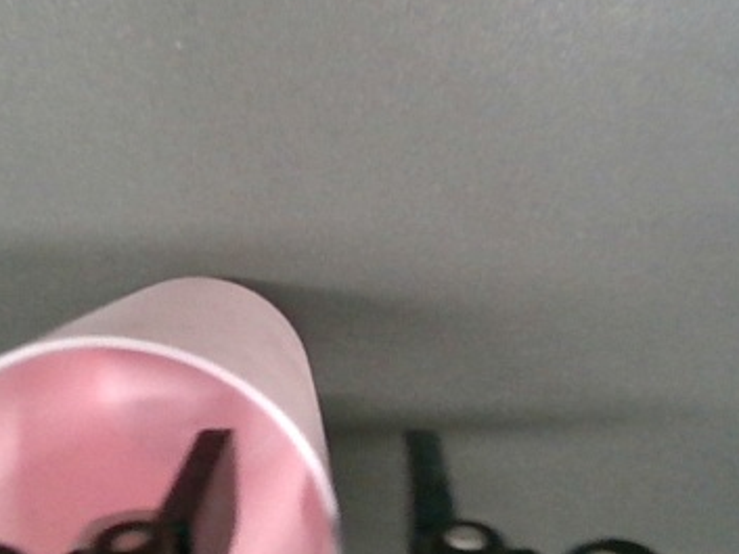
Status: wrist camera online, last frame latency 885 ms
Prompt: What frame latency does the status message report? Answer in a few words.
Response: 885 ms

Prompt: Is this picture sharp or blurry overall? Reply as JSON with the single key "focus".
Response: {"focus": "blurry"}

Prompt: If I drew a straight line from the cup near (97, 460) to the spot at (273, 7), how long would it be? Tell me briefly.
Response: The direct distance between the cup near (97, 460) and the spot at (273, 7) works out to 118mm.

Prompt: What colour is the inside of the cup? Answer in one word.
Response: Pink

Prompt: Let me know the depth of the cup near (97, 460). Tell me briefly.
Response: From where the picture was taken, the cup near (97, 460) is about 193mm away.

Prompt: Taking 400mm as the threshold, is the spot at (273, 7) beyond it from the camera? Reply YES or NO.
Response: NO.

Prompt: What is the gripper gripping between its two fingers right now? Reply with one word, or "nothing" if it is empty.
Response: Nothing

